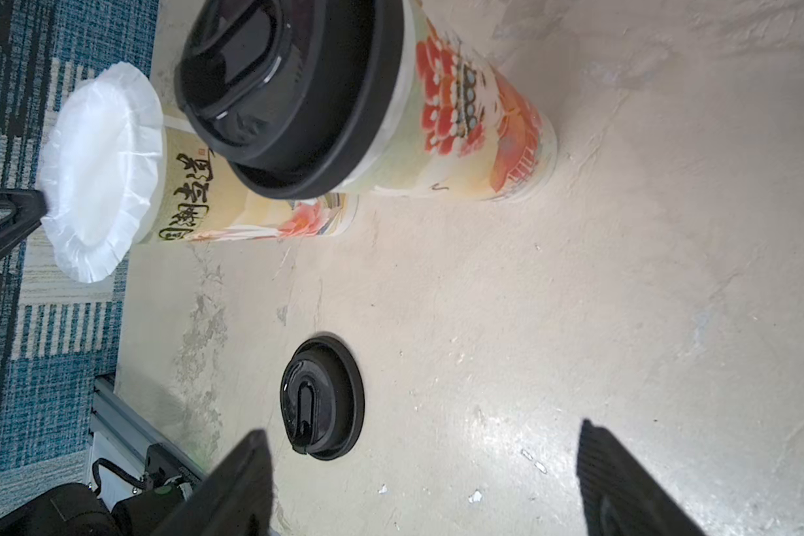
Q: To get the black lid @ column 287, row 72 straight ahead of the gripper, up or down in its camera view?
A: up
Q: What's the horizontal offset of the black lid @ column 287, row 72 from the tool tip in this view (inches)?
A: left by 1.6
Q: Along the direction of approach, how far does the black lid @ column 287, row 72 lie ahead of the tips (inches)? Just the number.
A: 2.7
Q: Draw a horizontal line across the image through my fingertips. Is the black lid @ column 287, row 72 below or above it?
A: above
